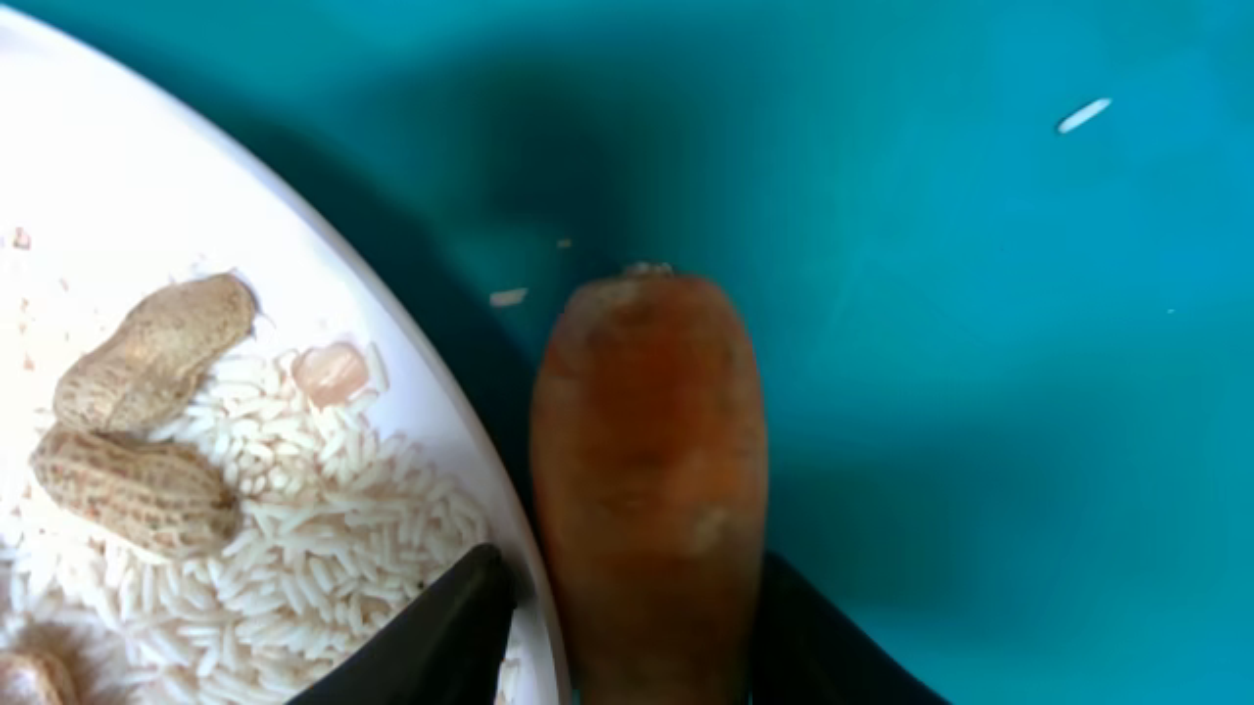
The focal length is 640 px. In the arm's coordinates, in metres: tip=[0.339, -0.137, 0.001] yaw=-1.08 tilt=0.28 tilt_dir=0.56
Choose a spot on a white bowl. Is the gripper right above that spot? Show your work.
White bowl: pixel (142, 198)
Where the gripper would land: (623, 579)
Offset right in the image ≈ -0.070 m
Offset up in the image ≈ 0.054 m
Image right, in the arm's axes = (cos(yaw), sin(yaw)) = (cos(-1.08), sin(-1.08)) = (0.471, -0.882)
Image up, in the arm's axes = (-sin(yaw), cos(yaw)) = (0.882, 0.471)
Move = offset right · image right + offset up · image up = -0.070 · (0.471, -0.882) + 0.054 · (0.882, 0.471) = (0.015, 0.087) m
Target = tip + move = (0.339, -0.137) + (0.015, 0.087) = (0.354, -0.050) m
Length of the move = √(0.015² + 0.087²) = 0.088 m
Lined up (within 0.02 m)? 0.088 ≥ 0.02, so no
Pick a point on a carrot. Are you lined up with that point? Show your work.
Carrot: pixel (647, 402)
Where the gripper would land: (623, 579)
Offset right in the image ≈ 0.003 m
Offset up in the image ≈ 0.031 m
Image right, in the arm's axes = (cos(yaw), sin(yaw)) = (cos(-1.08), sin(-1.08)) = (0.471, -0.882)
Image up, in the arm's axes = (-sin(yaw), cos(yaw)) = (0.882, 0.471)
Move = offset right · image right + offset up · image up = 0.003 · (0.471, -0.882) + 0.031 · (0.882, 0.471) = (0.029, 0.012) m
Target = tip + move = (0.339, -0.137) + (0.029, 0.012) = (0.368, -0.125) m
Length of the move = √(0.029² + 0.012²) = 0.031 m
Lined up (within 0.02 m)? 0.031 ≥ 0.02, so no
